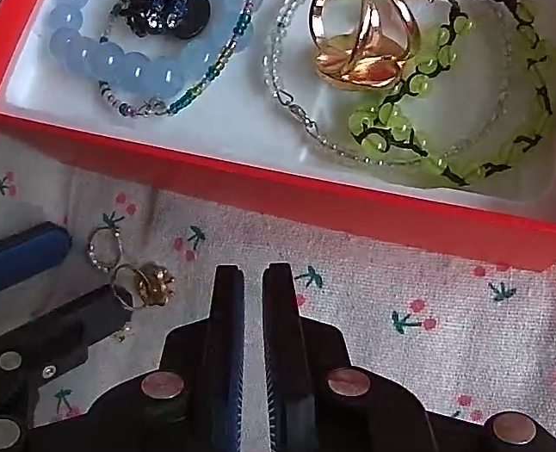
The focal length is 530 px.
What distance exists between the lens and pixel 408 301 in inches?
5.61

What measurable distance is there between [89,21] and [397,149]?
109 millimetres

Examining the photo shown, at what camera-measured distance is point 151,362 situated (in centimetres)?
16.9

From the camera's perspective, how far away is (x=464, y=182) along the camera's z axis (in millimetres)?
110

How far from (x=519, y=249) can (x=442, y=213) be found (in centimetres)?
2.7

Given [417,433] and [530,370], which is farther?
[530,370]

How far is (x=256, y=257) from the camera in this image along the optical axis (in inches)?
6.28

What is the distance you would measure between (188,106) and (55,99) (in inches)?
1.96

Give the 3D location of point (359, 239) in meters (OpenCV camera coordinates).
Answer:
(0.023, 0.004, 0.151)

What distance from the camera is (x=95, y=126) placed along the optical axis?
0.472 ft

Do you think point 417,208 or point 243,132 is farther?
point 243,132

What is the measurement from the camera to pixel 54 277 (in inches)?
7.25

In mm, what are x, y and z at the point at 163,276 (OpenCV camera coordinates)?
(-37, 17, 171)

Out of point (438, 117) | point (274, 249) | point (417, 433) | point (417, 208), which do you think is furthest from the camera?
point (274, 249)

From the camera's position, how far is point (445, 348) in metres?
0.138

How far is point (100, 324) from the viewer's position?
16.2 centimetres

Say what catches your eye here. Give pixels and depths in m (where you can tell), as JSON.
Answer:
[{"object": "large gold ring", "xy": [362, 40]}, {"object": "box", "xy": [250, 173], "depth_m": 0.106}, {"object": "silver ring", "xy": [104, 246]}, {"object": "flower ring", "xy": [151, 285]}]

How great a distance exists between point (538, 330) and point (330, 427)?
0.082 m
